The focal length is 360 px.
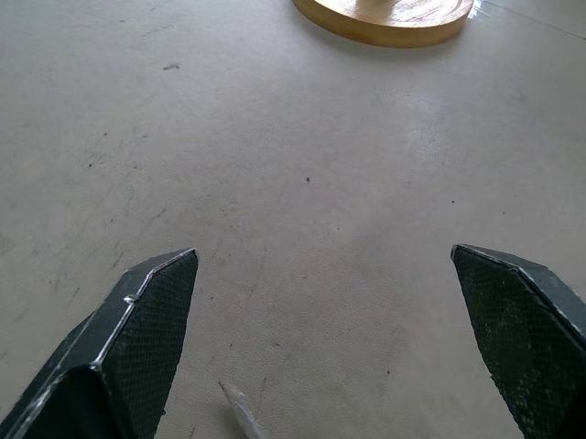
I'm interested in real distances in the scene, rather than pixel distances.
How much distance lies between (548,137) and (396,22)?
4.48 inches

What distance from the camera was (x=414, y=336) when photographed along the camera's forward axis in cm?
13.0

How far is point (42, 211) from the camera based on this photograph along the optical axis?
5.89 inches

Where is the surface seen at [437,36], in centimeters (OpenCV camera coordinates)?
(9.8, -12.1, 23.5)

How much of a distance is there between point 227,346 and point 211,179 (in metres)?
0.07

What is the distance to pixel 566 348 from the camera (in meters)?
0.06

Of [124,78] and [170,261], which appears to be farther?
[124,78]

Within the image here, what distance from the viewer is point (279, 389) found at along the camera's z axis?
0.12m

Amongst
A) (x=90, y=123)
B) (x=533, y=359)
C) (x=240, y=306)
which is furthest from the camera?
(x=90, y=123)

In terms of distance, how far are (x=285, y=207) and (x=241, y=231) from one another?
2.2 centimetres

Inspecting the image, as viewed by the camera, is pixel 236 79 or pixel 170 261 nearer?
pixel 170 261

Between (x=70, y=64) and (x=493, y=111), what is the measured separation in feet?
0.79

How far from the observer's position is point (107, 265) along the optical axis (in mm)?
139

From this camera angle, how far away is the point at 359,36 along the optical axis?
0.23 meters

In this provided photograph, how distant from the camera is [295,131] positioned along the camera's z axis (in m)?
0.18

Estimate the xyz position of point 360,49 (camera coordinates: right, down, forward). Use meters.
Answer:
(0.045, -0.107, 0.226)

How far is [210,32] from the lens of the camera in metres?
0.23

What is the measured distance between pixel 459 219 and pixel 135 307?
0.14 m

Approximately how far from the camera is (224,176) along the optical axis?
0.542ft

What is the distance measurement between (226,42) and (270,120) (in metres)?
0.07

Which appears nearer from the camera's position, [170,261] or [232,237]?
[170,261]

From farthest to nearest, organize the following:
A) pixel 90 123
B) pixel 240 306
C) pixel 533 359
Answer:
1. pixel 90 123
2. pixel 240 306
3. pixel 533 359

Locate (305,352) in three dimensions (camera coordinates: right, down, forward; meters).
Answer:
(0.006, 0.046, 0.126)
